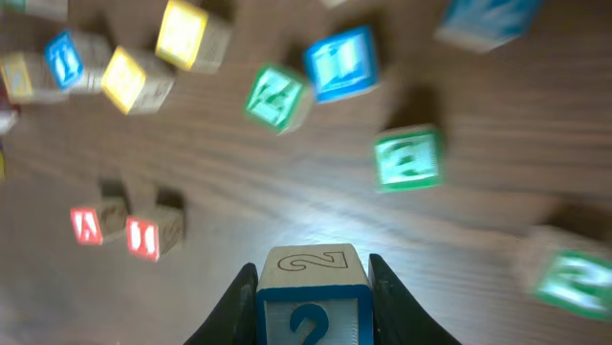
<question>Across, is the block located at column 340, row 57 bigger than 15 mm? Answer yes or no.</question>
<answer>Yes.</answer>
